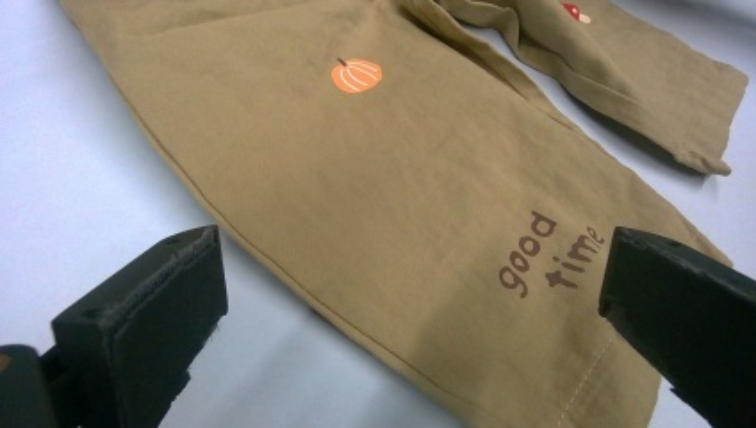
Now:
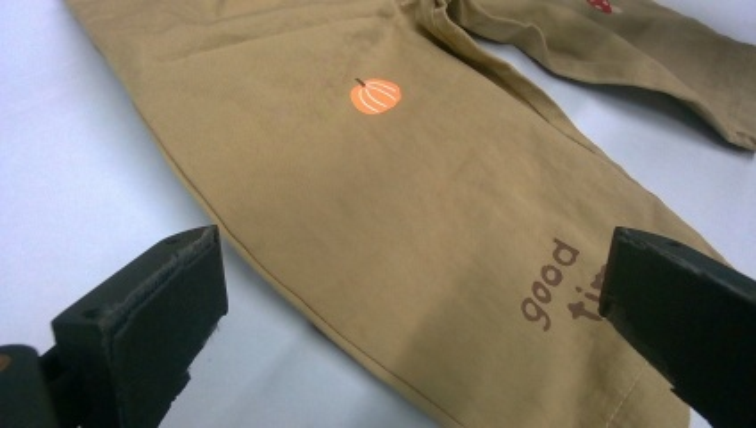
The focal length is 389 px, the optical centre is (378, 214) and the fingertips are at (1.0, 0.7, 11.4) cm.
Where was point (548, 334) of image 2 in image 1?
[525, 301]
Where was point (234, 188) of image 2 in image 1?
[211, 157]
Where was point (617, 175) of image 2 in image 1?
[595, 151]
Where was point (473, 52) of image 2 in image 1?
[454, 32]
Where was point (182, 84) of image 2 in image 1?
[160, 58]
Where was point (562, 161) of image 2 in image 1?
[541, 137]
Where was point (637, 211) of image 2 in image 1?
[614, 185]
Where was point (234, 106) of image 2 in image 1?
[212, 81]
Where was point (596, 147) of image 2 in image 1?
[574, 124]
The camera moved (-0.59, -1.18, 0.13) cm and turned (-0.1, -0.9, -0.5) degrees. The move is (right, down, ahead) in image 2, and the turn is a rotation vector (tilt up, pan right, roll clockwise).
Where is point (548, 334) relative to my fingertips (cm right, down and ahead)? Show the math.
In image 1: (525, 301)
Lens distortion: small
Without the rotation = (525, 301) rotated by (0.1, 0.9, 0.5) degrees = (531, 302)
Disparity in y = 302 - 334 = -32 px
Pixels from centre = 302 - 214 = 88 px
Depth = (focal length * move down - pixels from centre * move ahead) / disparity = (389 * (-1.18) - 88 * 0.13) / (-32) = (-459.02 - 11.44) / (-32) = -470.46 / (-32) = 14.7 cm
Right of the camera = (x - centre x) * depth / focal length = (548 - 378) * 14.7 / 389 = 6.4 cm
Down from the camera = (y - centre y) * depth / focal length = (334 - 214) * 14.7 / 389 = 4.5 cm
Offset = (right, down, depth) - fingertips = (6.4, 4.5, 14.7) - (1.0, 0.7, 11.4) = (5.4, 3.8, 3.3) cm
Between the fingers? no
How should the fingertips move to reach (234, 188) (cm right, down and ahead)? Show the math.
In image 1: (211, 157)
Lens distortion: small
Without the rotation = (211, 157) rotated by (0.1, 0.9, 0.5) degrees = (219, 155)
Disparity in y = 155 - 188 = -33 px
Pixels from centre = 155 - 214 = -59 px
Depth = (focal length * move down - pixels from centre * move ahead) / disparity = (389 * (-1.18) - (-59) * 0.13) / (-33) = (-459.02 - (-7.67)) / (-33) = -451.35 / (-33) = 13.7 cm
Right of the camera = (x - centre x) * depth / focal length = (234 - 378) * 13.7 / 389 = -5.1 cm
Down from the camera = (y - centre y) * depth / focal length = (188 - 214) * 13.7 / 389 = -0.9 cm
Offset = (right, down, depth) - fingertips = (-5.1, -0.9, 13.7) - (1.0, 0.7, 11.4) = (-6.1, -1.6, 2.3) cm
Between the fingers? no
